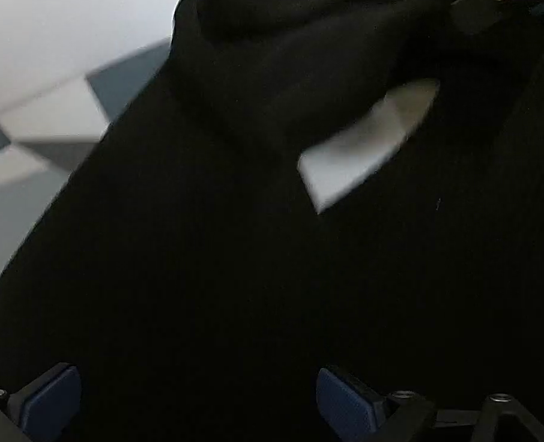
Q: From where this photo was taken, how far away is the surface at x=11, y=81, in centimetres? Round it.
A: Approximately 37 centimetres.
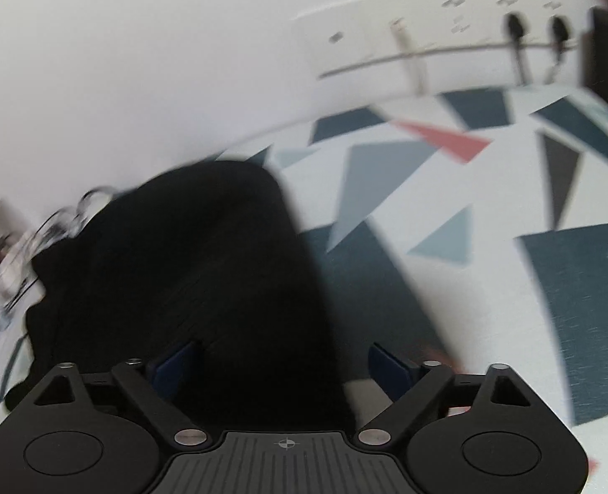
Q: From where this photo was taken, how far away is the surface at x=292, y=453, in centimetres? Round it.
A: Approximately 5 centimetres.
